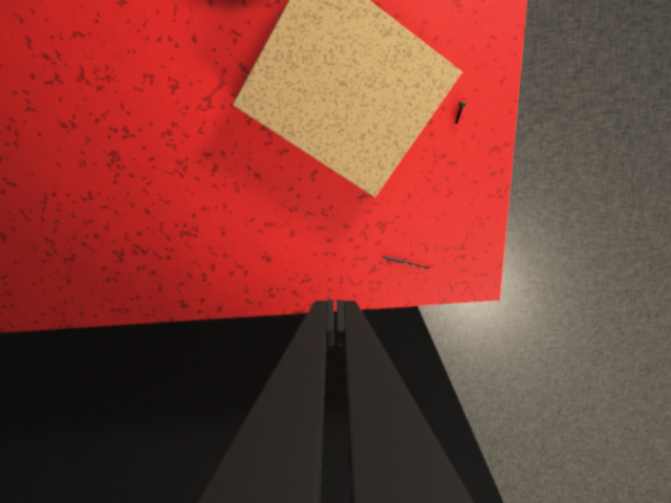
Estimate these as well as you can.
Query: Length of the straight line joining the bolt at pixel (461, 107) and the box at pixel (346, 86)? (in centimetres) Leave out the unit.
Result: 11.8
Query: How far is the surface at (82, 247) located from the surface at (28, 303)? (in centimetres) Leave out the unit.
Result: 9.8
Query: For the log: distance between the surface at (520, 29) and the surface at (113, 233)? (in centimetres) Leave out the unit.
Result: 44.7
